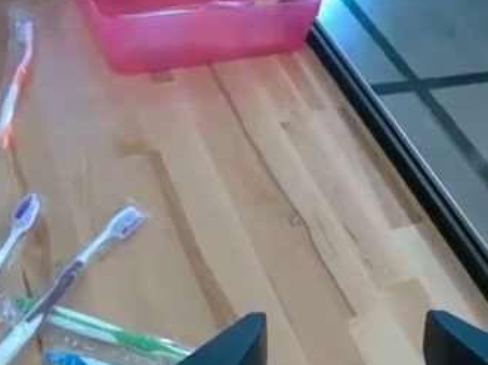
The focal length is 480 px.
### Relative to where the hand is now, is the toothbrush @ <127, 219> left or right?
left

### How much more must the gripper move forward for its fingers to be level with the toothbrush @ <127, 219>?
28.7 cm

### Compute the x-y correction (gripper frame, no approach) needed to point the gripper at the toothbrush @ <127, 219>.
16.3 cm left and 5.7 cm down

